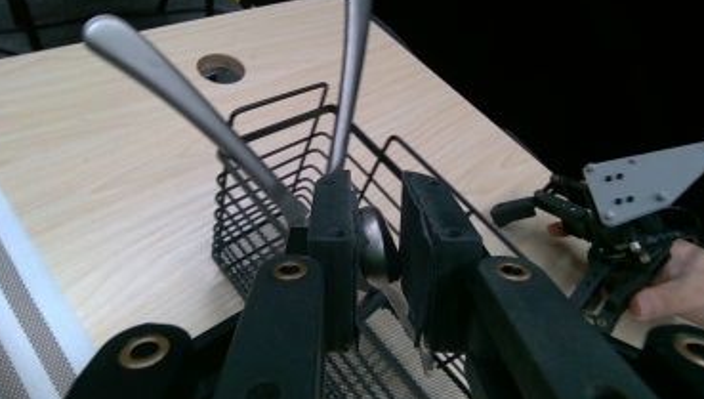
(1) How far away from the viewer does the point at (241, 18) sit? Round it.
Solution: ~19 in
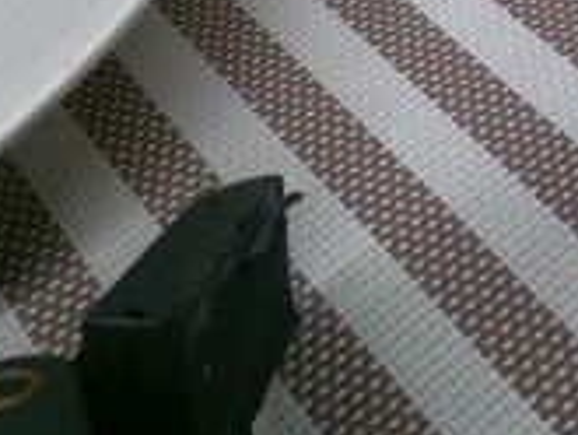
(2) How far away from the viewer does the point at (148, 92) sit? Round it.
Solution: ~5 in
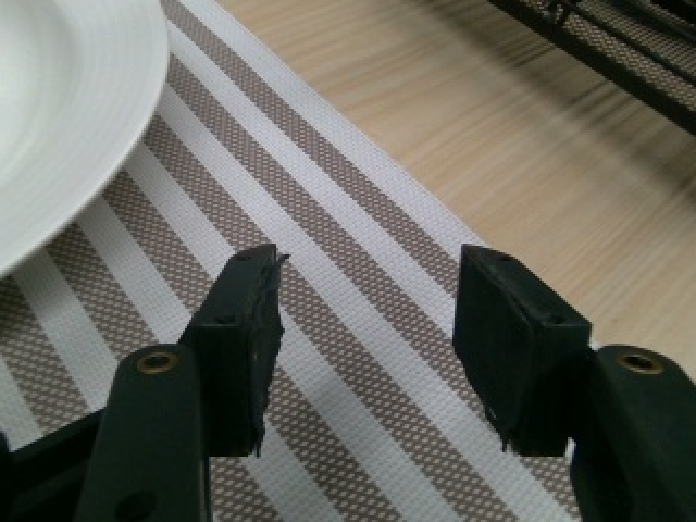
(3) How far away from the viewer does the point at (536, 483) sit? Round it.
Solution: ~5 in
